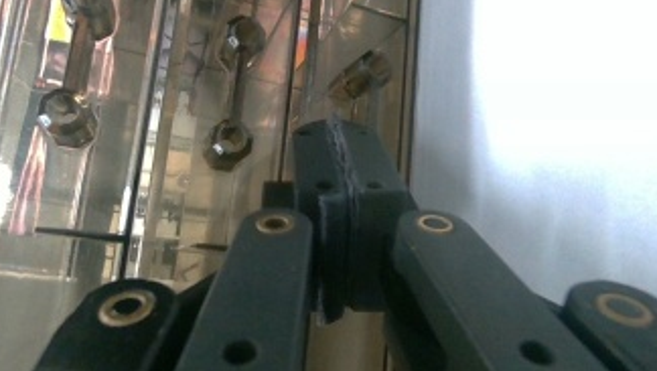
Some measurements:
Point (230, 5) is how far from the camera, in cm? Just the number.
10.8
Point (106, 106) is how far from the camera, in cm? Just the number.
9.3
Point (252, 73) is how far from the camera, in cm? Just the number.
10.7
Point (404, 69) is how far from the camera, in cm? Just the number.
12.7
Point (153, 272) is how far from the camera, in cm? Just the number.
9.5
